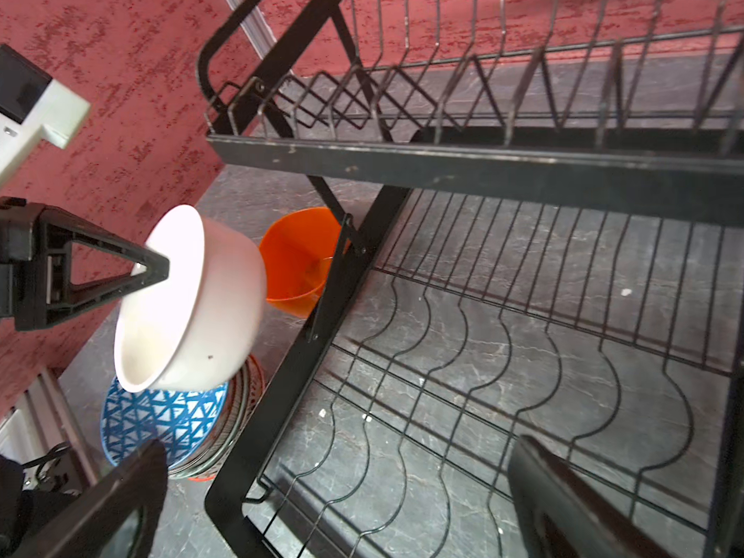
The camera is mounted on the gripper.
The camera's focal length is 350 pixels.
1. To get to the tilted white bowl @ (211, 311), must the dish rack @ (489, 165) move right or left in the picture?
left
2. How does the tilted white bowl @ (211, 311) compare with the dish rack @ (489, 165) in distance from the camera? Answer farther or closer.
farther
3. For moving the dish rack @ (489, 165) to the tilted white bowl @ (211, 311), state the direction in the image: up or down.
down
